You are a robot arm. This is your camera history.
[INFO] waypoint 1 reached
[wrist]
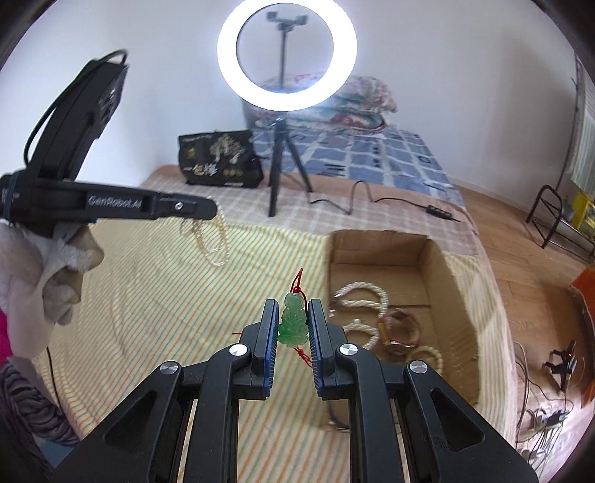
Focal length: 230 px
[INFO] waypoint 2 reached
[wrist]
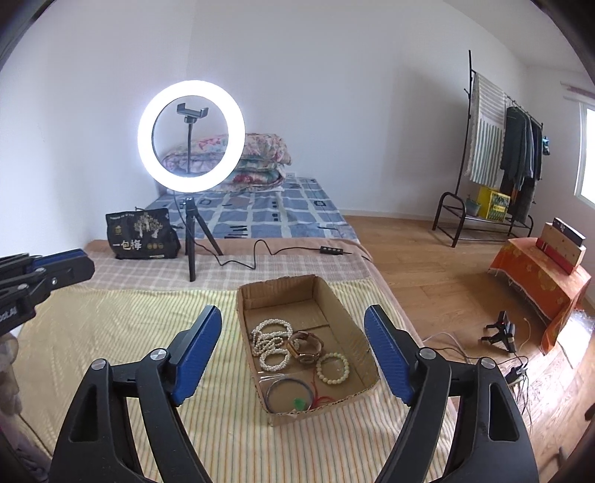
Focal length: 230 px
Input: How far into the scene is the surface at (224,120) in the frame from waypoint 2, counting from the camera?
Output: 16.4 in.
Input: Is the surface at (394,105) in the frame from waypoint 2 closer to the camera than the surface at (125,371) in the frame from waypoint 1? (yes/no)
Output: No.
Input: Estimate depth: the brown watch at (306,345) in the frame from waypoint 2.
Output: 14.7 in.
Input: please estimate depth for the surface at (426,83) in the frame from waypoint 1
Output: 39.9 in.
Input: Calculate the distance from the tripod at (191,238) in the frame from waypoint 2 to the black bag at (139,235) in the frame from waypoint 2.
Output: 7.8 in.
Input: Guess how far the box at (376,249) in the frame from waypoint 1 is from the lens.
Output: 13.0 in.
